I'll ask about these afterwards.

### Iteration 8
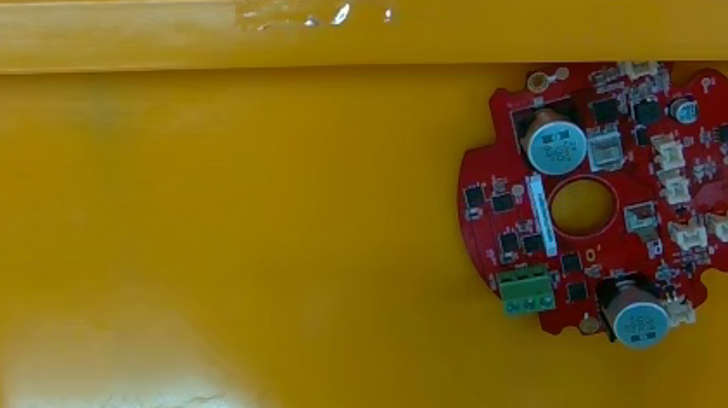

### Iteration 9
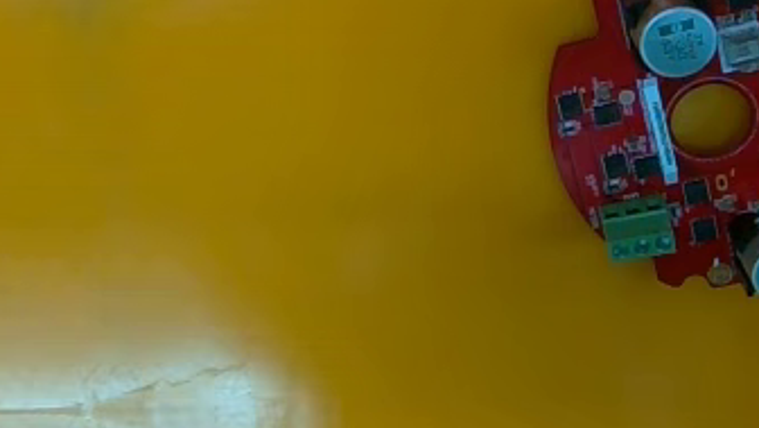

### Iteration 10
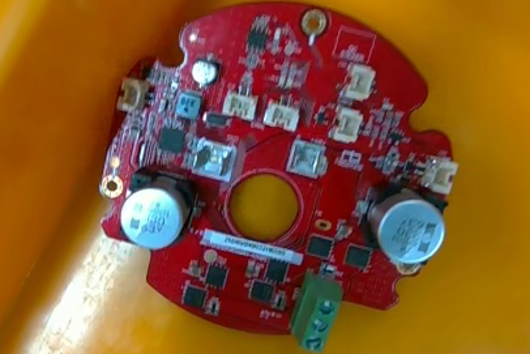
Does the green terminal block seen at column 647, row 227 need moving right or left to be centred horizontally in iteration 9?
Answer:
left
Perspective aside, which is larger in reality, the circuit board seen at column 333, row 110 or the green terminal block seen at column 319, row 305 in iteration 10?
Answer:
circuit board
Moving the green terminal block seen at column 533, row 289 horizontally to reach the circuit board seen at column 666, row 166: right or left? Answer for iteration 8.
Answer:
right
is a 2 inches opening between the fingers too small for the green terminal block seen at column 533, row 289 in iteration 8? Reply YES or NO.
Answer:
NO.
